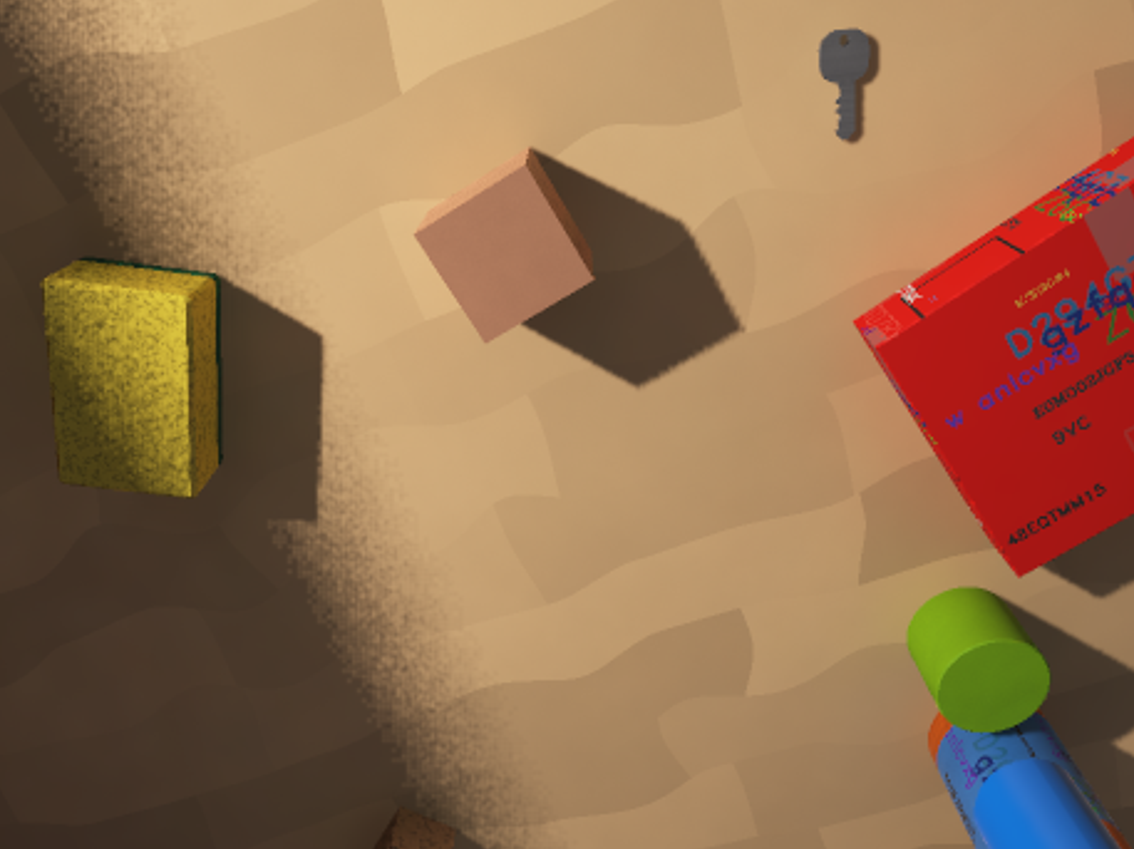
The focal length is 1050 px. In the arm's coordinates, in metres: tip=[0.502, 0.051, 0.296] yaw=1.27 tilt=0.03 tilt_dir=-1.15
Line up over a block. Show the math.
Block: pixel (507, 247)
Where the gripper would land: (540, 232)
Gap right in the image: about -0.012 m
Gap up in the image: about -0.005 m
Image right, in the arm's axes = (cos(yaw), sin(yaw)) = (cos(1.27), sin(1.27)) = (0.296, 0.955)
Image up, in the arm's axes = (-sin(yaw), cos(yaw)) = (-0.955, 0.296)
Move = gap right * image right + gap up * image up = -0.012 * (0.296, 0.955) + (-0.005) * (-0.955, 0.296) = (0.001, -0.013) m
New position = tip + move = (0.502, 0.051) + (0.001, -0.013) = (0.503, 0.038) m
Distance to move = sqrt(0.001^2 + (-0.013)^2) = 0.013 m
Already lined up (within 0.02 m)? 0.013 < 0.02, so yes
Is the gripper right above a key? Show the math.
Key: pixel (844, 73)
Where the gripper would land: (540, 232)
Gap right in the image: about 0.116 m
Gap up in the image: about 0.048 m
Image right, in the arm's axes = (cos(yaw), sin(yaw)) = (cos(1.27), sin(1.27)) = (0.296, 0.955)
Image up, in the arm's axes = (-sin(yaw), cos(yaw)) = (-0.955, 0.296)
Move = gap right * image right + gap up * image up = 0.116 * (0.296, 0.955) + 0.048 * (-0.955, 0.296) = (-0.012, 0.125) m
New position = tip + move = (0.502, 0.051) + (-0.012, 0.125) = (0.490, 0.176) m
Distance to move = sqrt((-0.012)^2 + 0.125^2) = 0.126 m
Lined up (within 0.02 m)? 0.126 >= 0.02, so no
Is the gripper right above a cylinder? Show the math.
Cylinder: pixel (976, 661)
Where the gripper would land: (540, 232)
Gap right in the image: about 0.186 m
Gap up in the image: about -0.192 m
Image right, in the arm's axes = (cos(yaw), sin(yaw)) = (cos(1.27), sin(1.27)) = (0.296, 0.955)
Image up, in the arm's axes = (-sin(yaw), cos(yaw)) = (-0.955, 0.296)
Move = gap right * image right + gap up * image up = 0.186 * (0.296, 0.955) + (-0.192) * (-0.955, 0.296) = (0.238, 0.121) m
New position = tip + move = (0.502, 0.051) + (0.238, 0.121) = (0.740, 0.172) m
Distance to move = sqrt(0.238^2 + 0.121^2) = 0.267 m
Lined up (within 0.02 m)? 0.267 >= 0.02, so no
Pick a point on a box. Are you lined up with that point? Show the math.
Box: pixel (1100, 346)
Where the gripper would land: (540, 232)
Gap right in the image: about 0.218 m
Gap up in the image: about -0.051 m
Image right, in the arm's axes = (cos(yaw), sin(yaw)) = (cos(1.27), sin(1.27)) = (0.296, 0.955)
Image up, in the arm's axes = (-sin(yaw), cos(yaw)) = (-0.955, 0.296)
Move = gap right * image right + gap up * image up = 0.218 * (0.296, 0.955) + (-0.051) * (-0.955, 0.296) = (0.113, 0.193) m
New position = tip + move = (0.502, 0.051) + (0.113, 0.193) = (0.615, 0.244) m
Distance to move = sqrt(0.113^2 + 0.193^2) = 0.224 m
Lined up (within 0.02 m)? 0.224 >= 0.02, so no
